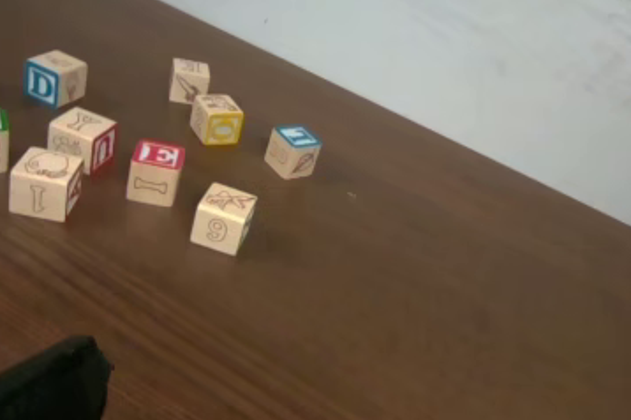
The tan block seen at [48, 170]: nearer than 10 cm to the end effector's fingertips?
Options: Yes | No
No
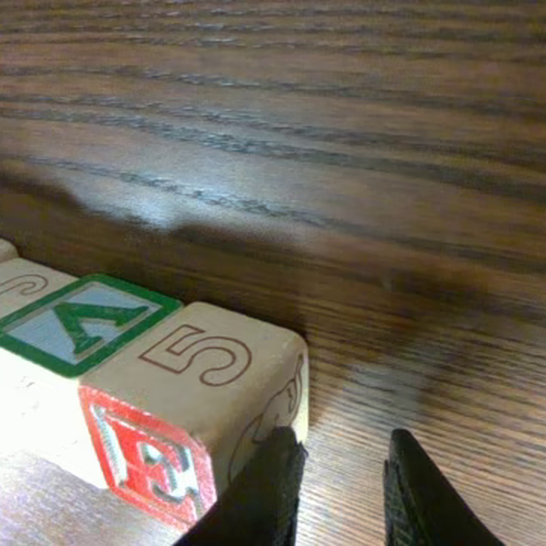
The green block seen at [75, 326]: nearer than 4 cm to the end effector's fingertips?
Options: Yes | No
No
